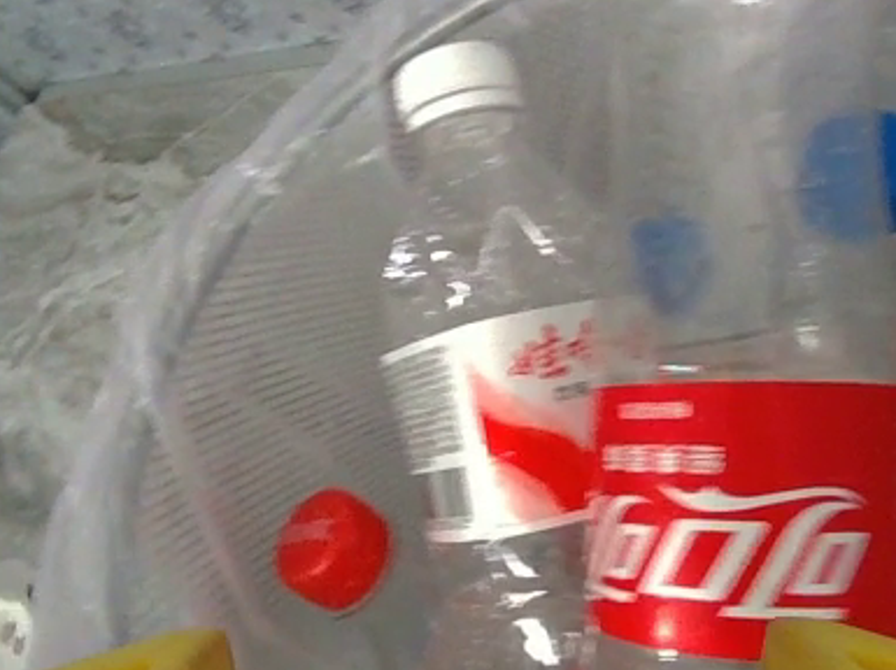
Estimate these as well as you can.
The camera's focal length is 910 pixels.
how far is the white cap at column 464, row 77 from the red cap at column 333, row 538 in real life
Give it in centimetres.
12.2 centimetres.

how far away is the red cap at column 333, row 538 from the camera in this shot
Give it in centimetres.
23.4 centimetres.

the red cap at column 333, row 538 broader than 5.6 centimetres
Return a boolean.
False

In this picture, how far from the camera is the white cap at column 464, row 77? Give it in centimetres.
22.8 centimetres.

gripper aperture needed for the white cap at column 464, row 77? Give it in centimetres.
1.8 centimetres.

